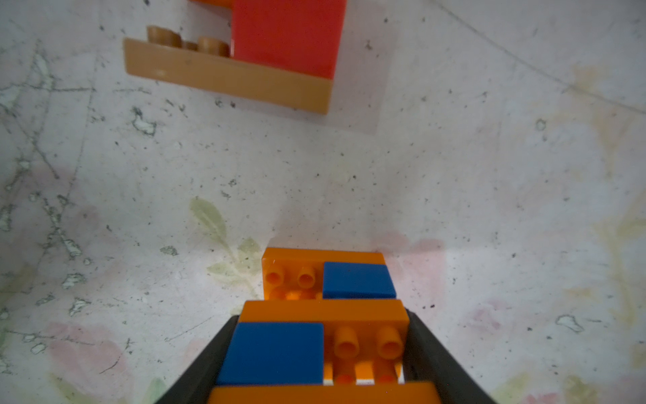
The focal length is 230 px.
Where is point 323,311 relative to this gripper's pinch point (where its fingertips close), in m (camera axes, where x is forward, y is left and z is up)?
(-0.009, -0.001, 0.010)

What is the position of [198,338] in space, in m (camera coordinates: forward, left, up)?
(0.149, 0.080, -0.086)

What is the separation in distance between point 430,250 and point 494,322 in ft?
0.209

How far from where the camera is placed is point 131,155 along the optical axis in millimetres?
111

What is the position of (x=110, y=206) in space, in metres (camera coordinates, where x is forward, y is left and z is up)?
(0.121, 0.112, -0.005)

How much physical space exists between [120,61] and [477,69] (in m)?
0.152

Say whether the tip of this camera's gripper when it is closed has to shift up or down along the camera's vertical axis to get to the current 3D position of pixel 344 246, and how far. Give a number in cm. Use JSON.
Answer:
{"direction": "up", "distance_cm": 2.6}

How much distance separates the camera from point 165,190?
116mm

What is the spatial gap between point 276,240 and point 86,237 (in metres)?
0.109

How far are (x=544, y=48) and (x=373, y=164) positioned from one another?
3.06 inches

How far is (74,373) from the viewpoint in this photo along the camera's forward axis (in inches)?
6.53

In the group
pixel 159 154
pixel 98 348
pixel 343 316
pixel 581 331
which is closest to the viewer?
pixel 343 316

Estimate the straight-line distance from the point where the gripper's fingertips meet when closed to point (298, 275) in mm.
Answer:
26

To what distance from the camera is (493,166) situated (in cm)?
10.5

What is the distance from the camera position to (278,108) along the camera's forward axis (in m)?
0.101

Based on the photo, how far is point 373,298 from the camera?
0.099 meters

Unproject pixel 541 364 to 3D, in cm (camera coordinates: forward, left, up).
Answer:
(14.3, -14.1, -9.9)

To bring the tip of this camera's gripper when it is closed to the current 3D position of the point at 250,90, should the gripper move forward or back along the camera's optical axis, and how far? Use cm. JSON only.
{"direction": "back", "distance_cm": 2.5}

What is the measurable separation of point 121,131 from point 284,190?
81mm

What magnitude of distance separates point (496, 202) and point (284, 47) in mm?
115

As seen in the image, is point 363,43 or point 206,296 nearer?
point 363,43

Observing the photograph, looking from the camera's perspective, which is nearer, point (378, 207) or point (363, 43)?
point (363, 43)

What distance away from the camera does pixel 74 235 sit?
0.418 feet

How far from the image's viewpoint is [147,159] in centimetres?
11.2

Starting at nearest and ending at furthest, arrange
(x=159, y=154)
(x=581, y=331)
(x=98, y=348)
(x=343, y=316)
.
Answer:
(x=343, y=316)
(x=159, y=154)
(x=581, y=331)
(x=98, y=348)

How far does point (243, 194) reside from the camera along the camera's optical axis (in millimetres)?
115
